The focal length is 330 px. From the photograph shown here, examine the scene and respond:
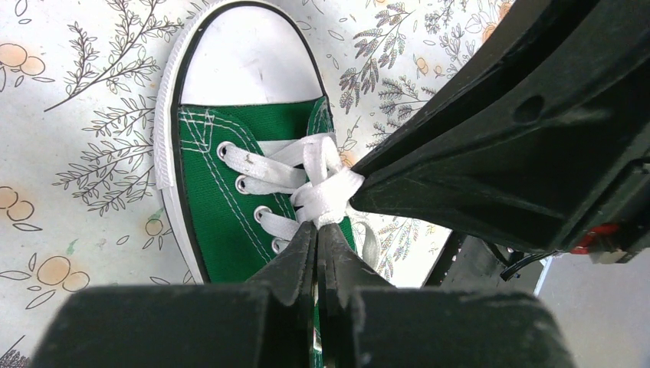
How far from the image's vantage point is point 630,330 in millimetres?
455

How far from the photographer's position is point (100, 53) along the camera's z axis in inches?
6.15

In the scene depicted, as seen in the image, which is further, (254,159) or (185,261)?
(185,261)

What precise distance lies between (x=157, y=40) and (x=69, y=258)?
0.114 metres

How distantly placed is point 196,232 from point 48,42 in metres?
0.108

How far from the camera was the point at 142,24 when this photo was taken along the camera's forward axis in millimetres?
166

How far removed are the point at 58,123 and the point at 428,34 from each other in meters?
0.259

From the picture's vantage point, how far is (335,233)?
0.400 feet

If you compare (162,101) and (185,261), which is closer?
(162,101)

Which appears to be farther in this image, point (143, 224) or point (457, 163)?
point (143, 224)

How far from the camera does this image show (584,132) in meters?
0.091

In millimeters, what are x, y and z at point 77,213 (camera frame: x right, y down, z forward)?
(-115, 12, 150)

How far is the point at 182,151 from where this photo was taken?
14.8cm

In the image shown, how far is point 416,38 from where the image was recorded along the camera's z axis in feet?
0.862

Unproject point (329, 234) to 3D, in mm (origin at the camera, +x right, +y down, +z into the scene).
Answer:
(1, 17, 119)

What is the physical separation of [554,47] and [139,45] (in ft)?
0.586

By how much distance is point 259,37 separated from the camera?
15.3 centimetres

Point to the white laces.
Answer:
[322, 185]
